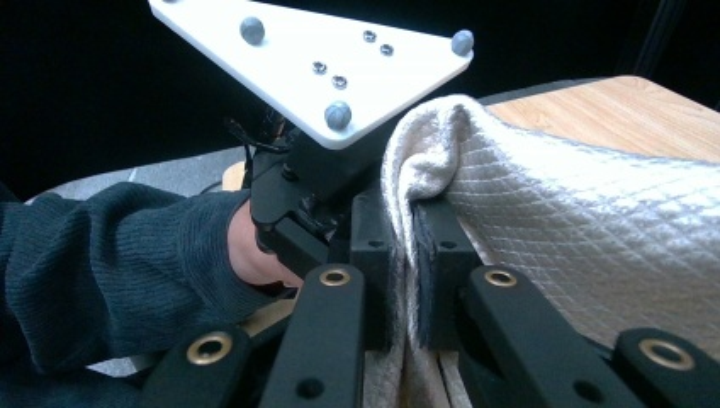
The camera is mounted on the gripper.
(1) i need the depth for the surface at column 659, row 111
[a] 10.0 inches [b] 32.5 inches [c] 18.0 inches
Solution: [c] 18.0 inches
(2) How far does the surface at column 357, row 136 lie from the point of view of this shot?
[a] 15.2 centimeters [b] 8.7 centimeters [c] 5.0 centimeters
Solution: [b] 8.7 centimeters
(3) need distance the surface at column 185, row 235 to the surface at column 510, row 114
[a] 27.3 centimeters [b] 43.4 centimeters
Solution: [b] 43.4 centimeters
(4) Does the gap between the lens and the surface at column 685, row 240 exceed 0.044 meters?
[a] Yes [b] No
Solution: [a] Yes
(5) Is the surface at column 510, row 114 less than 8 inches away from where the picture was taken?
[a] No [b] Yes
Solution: [a] No
